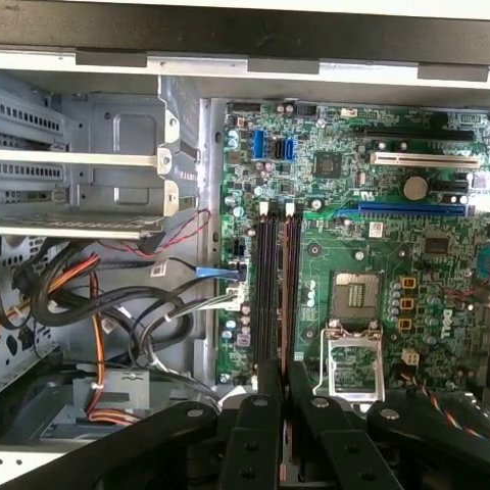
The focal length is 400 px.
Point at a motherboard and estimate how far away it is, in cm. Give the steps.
Pixel: (360, 240)
Endpoints: (356, 400), (371, 107)
Size in the image = sqrt((371 - 356)^2 + (400 - 107)^2) = 293 px
True size ≈ 24.4 cm
Depth = focal length * true size / size in the image = 400 * 24.4 / 293 = 33.3 cm
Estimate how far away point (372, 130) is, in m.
0.32
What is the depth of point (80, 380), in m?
0.31
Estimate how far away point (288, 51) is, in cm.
17.4
